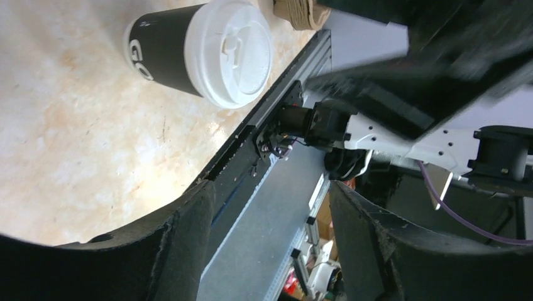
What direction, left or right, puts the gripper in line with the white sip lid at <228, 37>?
left

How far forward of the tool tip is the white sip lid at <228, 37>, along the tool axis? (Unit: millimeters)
108

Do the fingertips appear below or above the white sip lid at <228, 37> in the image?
below

